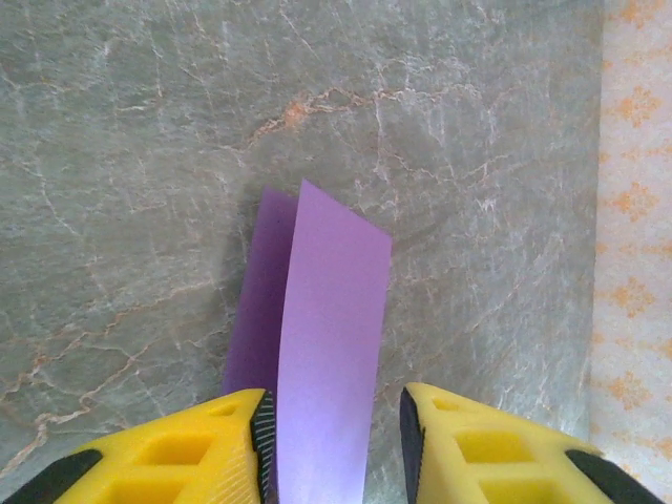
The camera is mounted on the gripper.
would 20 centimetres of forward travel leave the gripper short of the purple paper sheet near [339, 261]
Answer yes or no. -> no
